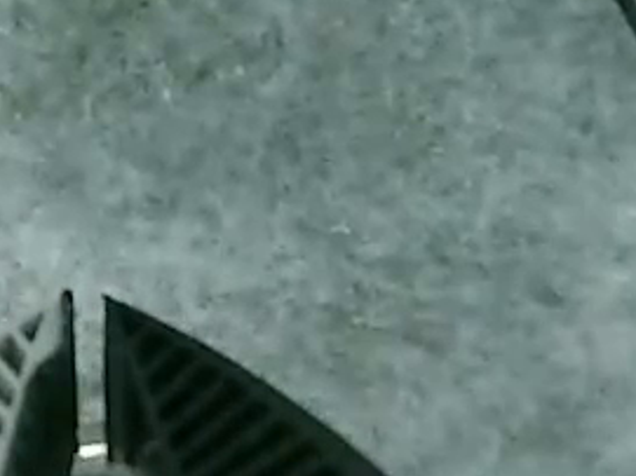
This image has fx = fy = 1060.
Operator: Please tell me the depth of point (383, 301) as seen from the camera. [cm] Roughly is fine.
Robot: 13 centimetres
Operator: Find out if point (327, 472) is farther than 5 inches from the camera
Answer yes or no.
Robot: No
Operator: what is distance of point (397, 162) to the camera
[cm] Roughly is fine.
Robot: 13 centimetres
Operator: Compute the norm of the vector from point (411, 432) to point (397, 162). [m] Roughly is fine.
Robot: 0.03 metres
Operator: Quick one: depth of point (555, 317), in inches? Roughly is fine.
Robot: 5 inches
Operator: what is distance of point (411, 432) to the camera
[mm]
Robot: 138 millimetres
